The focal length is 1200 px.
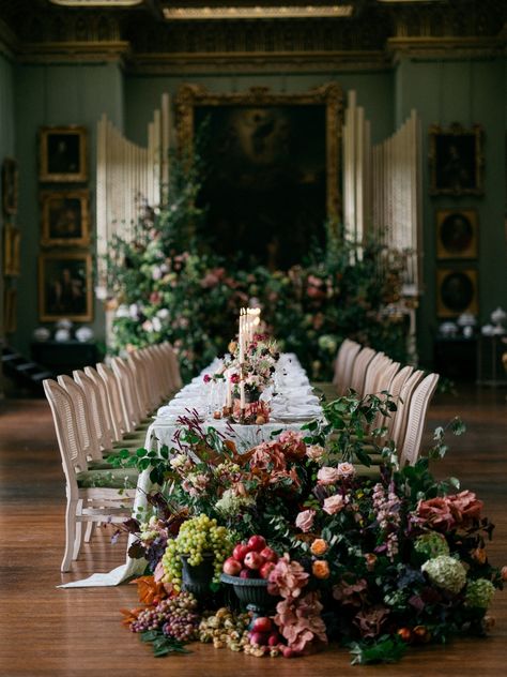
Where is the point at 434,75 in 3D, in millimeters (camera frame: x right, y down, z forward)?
(2959, -4286, 19562)

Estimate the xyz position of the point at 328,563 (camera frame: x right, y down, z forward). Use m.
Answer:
(0.31, 0.94, 4.99)

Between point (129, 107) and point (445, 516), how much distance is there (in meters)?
16.3

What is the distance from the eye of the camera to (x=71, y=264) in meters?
19.8

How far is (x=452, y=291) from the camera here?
19781mm

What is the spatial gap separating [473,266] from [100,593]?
1497 centimetres

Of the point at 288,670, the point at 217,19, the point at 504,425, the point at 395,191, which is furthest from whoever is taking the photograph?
the point at 217,19

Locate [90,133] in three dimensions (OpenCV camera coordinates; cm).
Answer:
(-266, -334, 1953)

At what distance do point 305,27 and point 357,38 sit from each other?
900 millimetres

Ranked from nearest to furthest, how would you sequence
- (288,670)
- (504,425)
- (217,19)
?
1. (288,670)
2. (504,425)
3. (217,19)

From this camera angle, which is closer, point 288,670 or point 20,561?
point 288,670

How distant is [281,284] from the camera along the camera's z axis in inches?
531

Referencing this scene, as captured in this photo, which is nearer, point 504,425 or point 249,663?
point 249,663

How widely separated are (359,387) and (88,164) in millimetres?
10593

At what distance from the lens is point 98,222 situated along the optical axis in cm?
1608

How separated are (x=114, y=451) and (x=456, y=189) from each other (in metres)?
13.3

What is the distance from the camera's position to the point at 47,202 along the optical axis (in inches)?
772

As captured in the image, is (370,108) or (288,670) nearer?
(288,670)

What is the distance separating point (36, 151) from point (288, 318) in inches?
308

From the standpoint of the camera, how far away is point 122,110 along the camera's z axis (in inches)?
782

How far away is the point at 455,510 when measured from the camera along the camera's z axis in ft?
17.0

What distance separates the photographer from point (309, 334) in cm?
1348

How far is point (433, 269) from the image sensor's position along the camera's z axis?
65.2 ft
